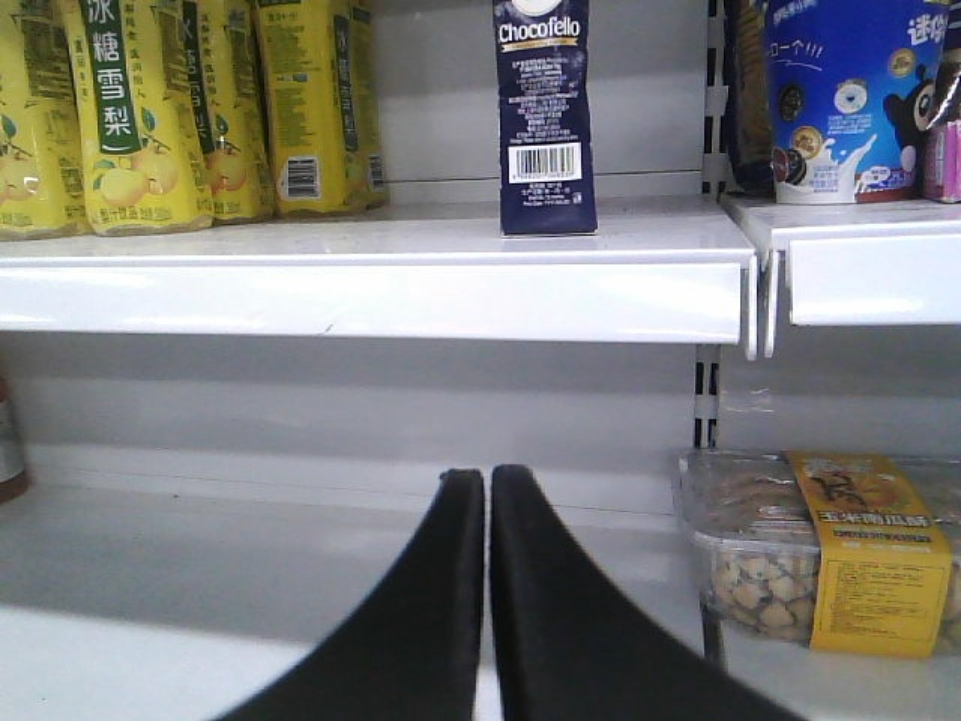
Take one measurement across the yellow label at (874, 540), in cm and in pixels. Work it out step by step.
True span ≈ 14.4 cm
Edge pixels: (864, 456), (888, 654)
Span in pixels = √((888 − 864)² + (654 − 456)²) = 199 px
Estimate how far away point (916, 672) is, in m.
0.471
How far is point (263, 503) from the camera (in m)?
0.758
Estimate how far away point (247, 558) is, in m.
0.663
